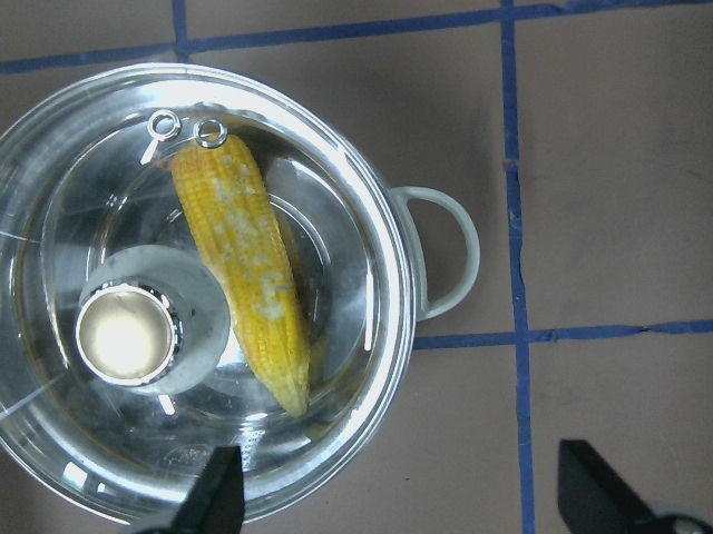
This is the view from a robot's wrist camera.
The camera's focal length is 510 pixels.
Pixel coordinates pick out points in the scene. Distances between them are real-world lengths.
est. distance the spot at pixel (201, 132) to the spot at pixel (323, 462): 19.6 centimeters
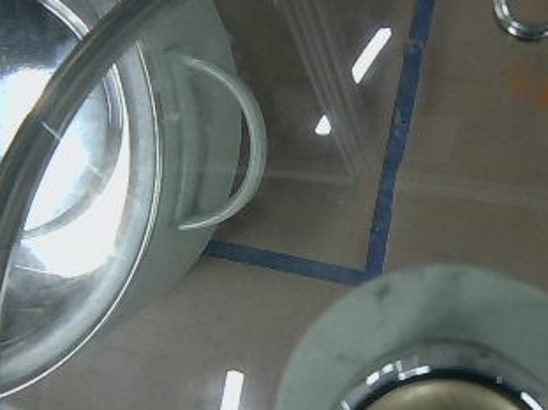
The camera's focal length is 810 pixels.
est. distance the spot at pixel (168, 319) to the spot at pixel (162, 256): 12.1 centimeters
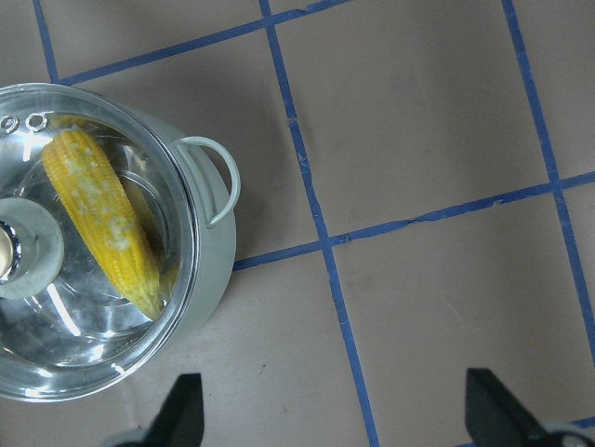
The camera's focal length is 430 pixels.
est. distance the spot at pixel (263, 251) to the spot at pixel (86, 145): 19.4 centimeters
